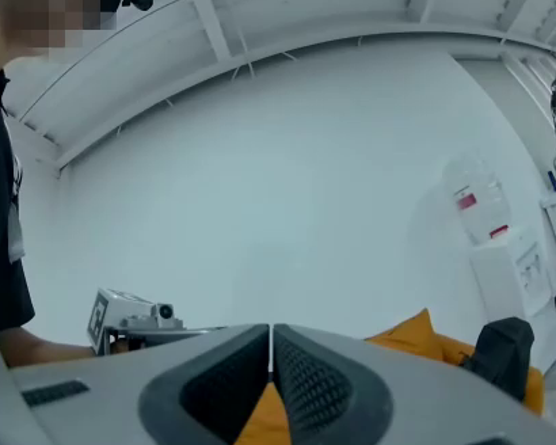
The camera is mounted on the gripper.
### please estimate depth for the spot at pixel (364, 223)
approx. 106.5 centimeters

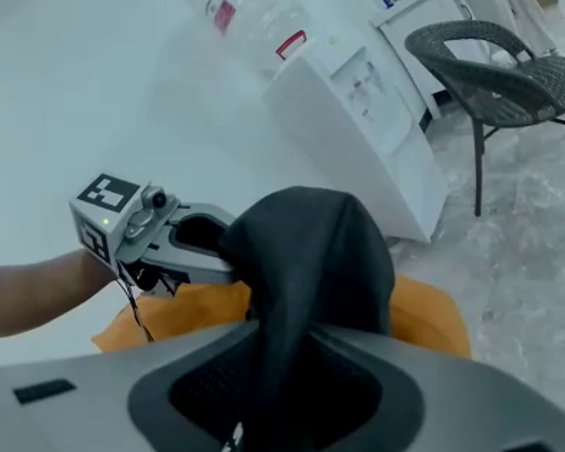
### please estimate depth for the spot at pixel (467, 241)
approx. 69.0 centimeters

